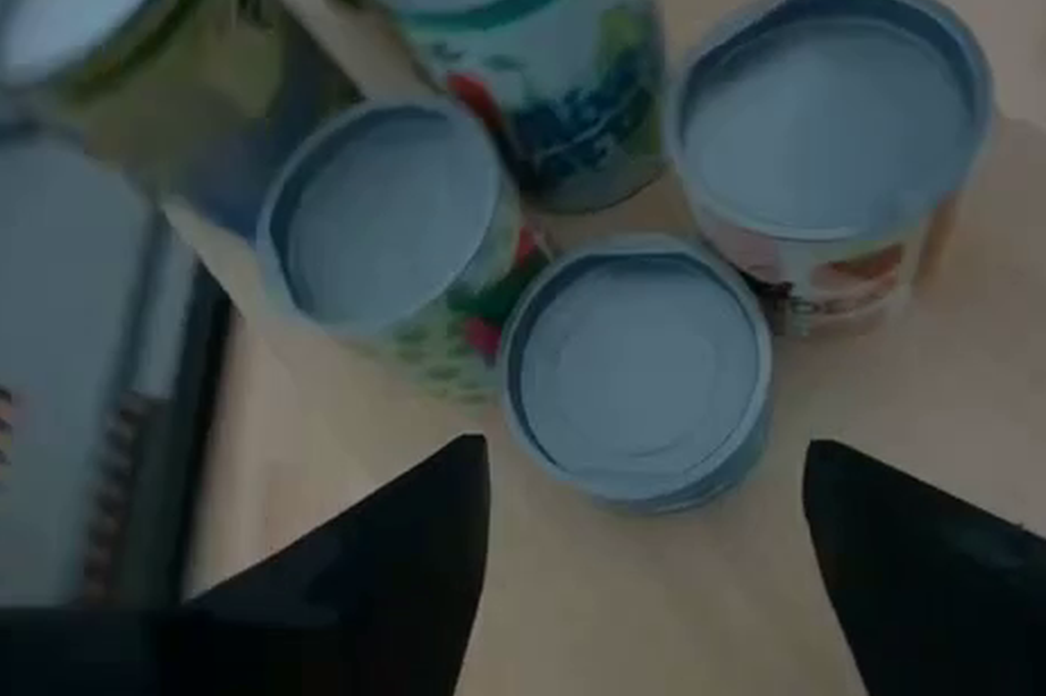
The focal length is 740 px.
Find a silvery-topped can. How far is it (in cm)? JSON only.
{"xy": [636, 375], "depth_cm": 16.8}
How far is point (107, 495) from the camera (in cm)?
39.4
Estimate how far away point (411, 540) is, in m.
0.071
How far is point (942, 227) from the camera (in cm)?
16.3
